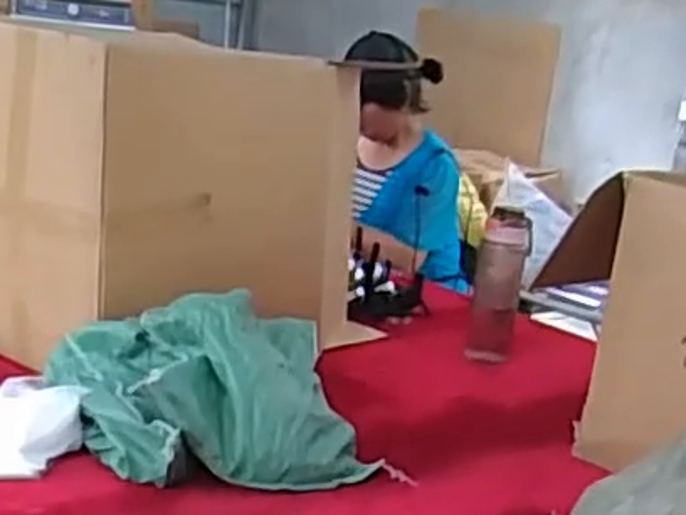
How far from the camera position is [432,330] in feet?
6.267

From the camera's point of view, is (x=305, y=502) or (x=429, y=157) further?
(x=429, y=157)

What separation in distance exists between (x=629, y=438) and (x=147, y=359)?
0.618 meters

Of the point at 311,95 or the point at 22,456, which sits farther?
the point at 311,95

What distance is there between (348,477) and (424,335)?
0.694 metres

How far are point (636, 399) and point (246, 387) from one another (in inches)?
19.42

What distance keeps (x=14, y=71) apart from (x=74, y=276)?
0.943 ft

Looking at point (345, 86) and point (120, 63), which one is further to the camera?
point (345, 86)

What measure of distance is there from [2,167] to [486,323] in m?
0.815

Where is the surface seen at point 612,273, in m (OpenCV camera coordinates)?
(0.350, 0.021, 1.306)

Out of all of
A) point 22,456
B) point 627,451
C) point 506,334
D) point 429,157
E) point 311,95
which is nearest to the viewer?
point 22,456

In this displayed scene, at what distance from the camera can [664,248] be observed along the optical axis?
1.231 meters

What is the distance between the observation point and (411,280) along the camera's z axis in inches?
80.75

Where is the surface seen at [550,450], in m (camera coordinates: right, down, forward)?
(0.280, 0.259, 1.343)

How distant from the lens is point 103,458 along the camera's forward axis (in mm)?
1171

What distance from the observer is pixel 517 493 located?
1.203 meters

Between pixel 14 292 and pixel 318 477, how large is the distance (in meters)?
0.566

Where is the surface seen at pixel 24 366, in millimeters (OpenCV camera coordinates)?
(-445, 154, 1458)

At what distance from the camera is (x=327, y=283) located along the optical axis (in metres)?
1.645

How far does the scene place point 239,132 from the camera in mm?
1417

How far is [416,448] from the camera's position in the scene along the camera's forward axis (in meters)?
1.290

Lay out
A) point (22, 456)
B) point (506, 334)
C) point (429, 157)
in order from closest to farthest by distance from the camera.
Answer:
point (22, 456), point (506, 334), point (429, 157)

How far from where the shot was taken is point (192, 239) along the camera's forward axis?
1413 millimetres
